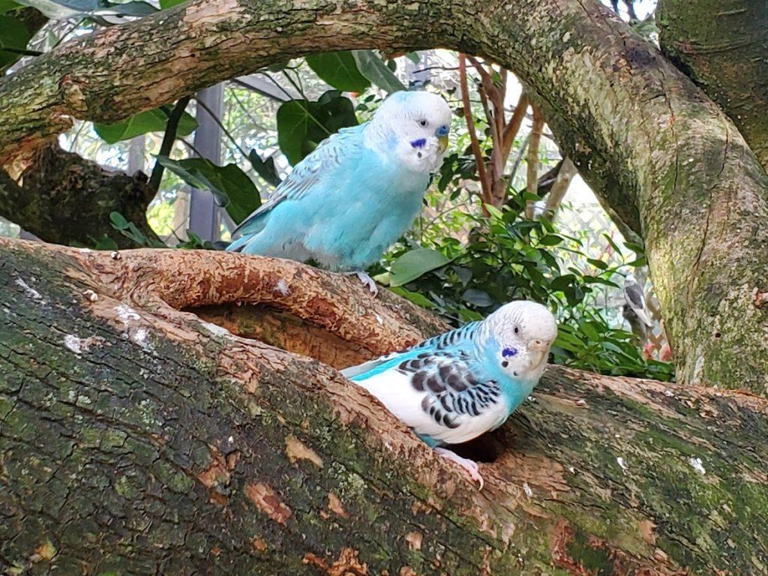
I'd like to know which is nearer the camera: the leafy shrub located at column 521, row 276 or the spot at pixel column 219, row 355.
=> spot at pixel column 219, row 355
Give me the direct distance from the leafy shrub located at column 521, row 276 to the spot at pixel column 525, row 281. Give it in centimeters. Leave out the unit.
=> 0.7
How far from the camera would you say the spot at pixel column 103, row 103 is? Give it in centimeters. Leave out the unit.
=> 100.6
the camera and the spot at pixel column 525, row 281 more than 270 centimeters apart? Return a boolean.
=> false
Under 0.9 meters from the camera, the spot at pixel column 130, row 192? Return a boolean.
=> false
